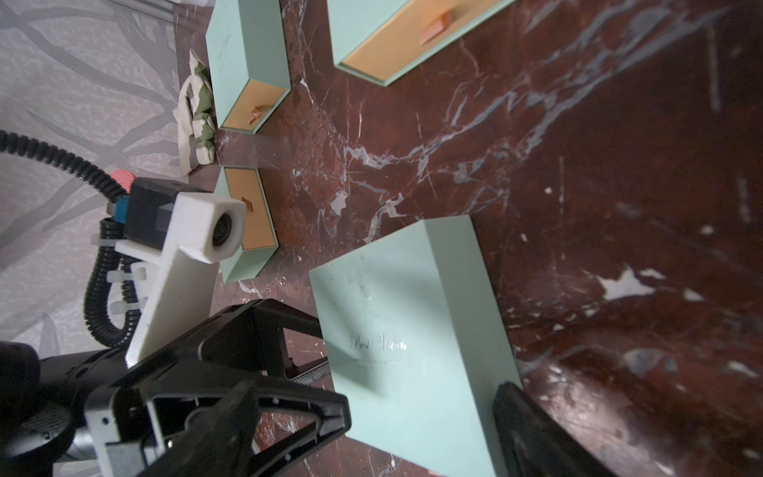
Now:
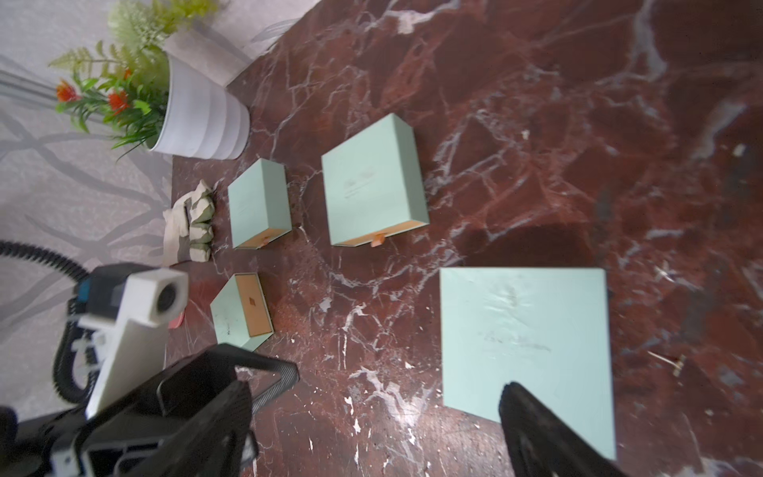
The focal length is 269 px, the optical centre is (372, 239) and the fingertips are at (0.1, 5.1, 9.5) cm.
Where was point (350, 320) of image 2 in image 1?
[375, 226]
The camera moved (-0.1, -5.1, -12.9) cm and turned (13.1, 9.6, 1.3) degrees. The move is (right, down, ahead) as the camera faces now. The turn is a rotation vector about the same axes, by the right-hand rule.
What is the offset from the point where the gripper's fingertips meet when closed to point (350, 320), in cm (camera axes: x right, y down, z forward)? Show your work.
Same point in image 1: (375, 226)
Lens distortion: small, but non-square pixels can throw off triangulation
Depth by eye: about 29.4 cm
Right of the camera: about -2.5 cm
Down from the camera: about 8.2 cm
From the fingertips = (right, down, depth) - fingertips = (-2.5, 8.2, 29.4) - (0.1, 5.1, 9.5) = (-2.6, 3.1, 19.9) cm
If I closed now, would that point be between the fingertips? no
